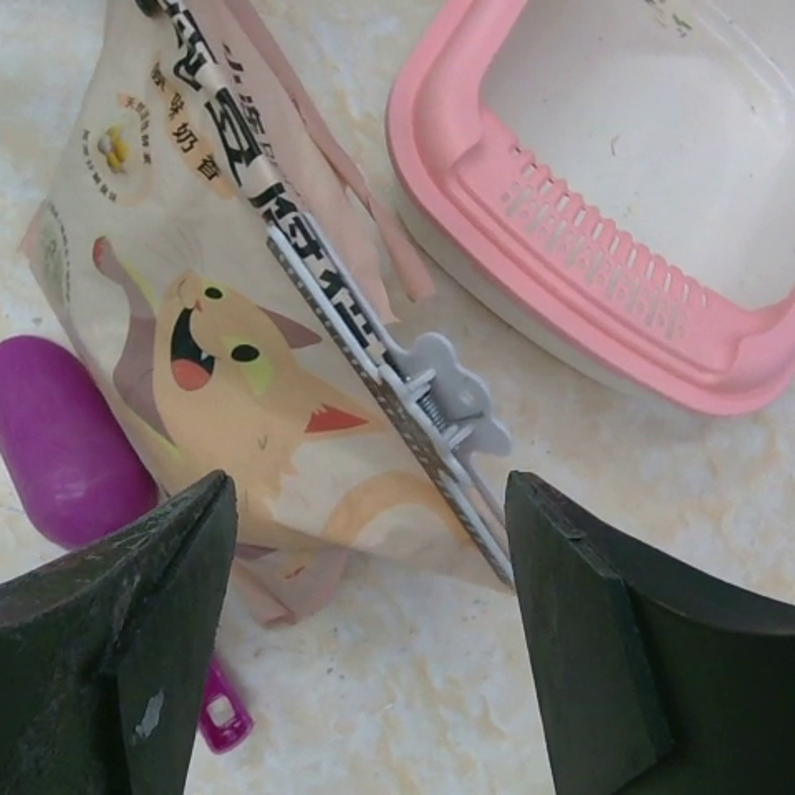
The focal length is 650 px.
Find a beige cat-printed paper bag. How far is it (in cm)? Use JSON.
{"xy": [209, 355], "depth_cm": 24.8}
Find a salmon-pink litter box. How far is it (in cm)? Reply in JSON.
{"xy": [658, 181], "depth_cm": 46.6}
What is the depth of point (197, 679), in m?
0.120
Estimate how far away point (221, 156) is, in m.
0.199
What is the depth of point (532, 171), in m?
0.340
